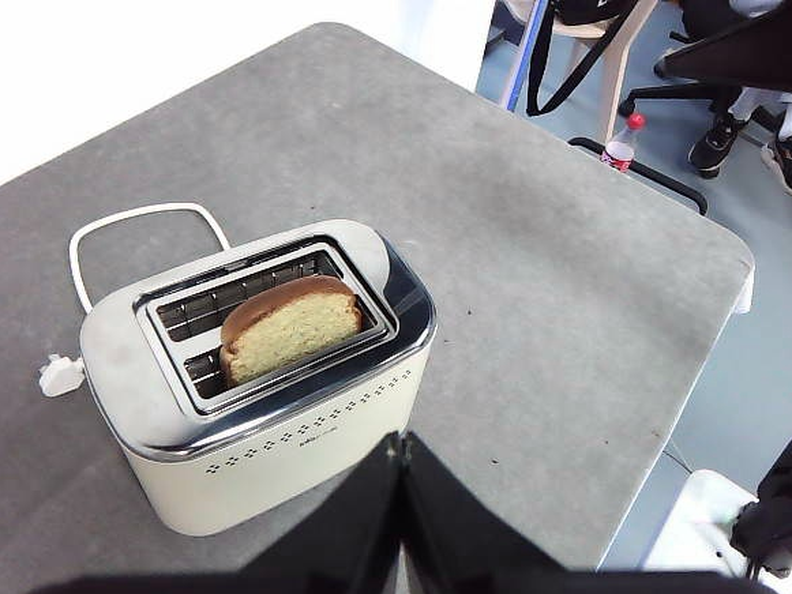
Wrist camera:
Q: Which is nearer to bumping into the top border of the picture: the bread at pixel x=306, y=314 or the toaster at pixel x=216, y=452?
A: the bread
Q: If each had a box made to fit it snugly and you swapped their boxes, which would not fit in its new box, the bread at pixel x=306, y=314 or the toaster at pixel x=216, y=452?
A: the toaster
